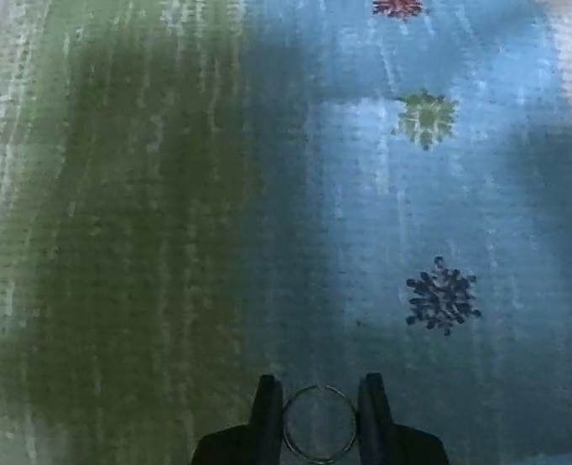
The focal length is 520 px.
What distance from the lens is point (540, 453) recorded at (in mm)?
130

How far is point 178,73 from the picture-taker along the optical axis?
6.54 inches

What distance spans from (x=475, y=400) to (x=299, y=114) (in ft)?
0.33

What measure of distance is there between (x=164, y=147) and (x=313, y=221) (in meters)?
0.05

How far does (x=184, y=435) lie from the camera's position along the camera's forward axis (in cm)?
12.8

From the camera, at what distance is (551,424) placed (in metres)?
0.13

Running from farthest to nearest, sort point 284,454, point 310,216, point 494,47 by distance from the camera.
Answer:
point 494,47
point 310,216
point 284,454

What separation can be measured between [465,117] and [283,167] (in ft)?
0.21

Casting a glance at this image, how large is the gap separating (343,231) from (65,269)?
0.08 meters

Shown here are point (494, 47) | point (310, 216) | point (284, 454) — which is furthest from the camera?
point (494, 47)

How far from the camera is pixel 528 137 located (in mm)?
160

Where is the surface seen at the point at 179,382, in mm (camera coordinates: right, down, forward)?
(-29, 40, 133)

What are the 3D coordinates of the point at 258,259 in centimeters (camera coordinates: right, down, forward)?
(-0.8, 0.8, 14.5)

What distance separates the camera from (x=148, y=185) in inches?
5.94

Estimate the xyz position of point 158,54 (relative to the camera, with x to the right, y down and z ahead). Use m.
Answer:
(-0.045, -0.062, 0.169)

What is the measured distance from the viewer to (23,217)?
5.75 inches

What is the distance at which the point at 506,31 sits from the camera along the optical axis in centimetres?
17.3

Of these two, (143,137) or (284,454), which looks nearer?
(284,454)

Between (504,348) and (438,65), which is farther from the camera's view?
(438,65)

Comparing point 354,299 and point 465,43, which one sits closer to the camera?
point 354,299

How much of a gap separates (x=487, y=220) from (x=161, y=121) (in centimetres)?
10.7

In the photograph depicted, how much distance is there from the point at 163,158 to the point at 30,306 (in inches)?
2.36

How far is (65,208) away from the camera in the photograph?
0.15 m
